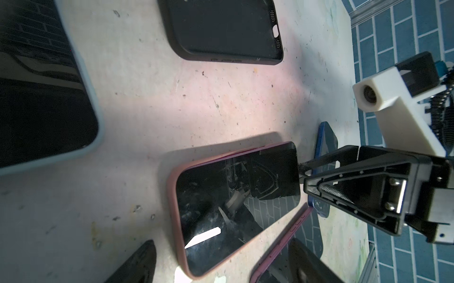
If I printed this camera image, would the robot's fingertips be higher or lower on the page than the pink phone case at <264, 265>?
Higher.
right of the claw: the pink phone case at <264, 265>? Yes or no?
yes
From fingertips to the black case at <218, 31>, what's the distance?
Roughly 0.157m.
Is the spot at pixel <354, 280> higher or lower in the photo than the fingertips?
Lower.
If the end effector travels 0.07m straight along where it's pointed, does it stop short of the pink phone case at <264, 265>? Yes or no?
no
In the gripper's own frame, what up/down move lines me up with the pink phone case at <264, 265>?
Down 0.077m.
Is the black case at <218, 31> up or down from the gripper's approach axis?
Up.
